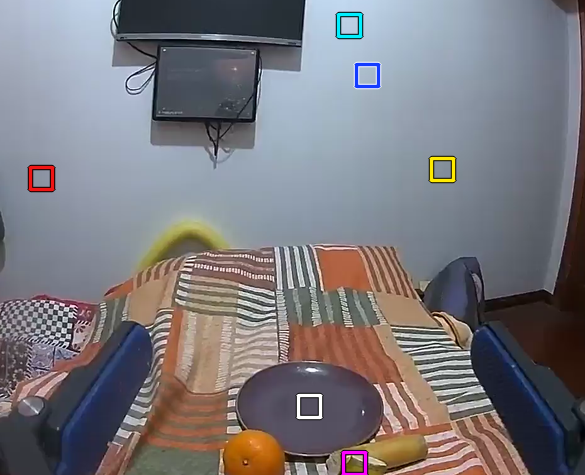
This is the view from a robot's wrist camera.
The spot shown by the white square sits 0.5 m from the camera.
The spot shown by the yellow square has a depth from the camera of 1.7 m.
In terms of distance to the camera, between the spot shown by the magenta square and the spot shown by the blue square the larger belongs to the spot shown by the blue square.
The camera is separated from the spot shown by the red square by 1.3 m.
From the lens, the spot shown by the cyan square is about 1.4 m away.
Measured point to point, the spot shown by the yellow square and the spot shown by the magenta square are 1.6 m apart.
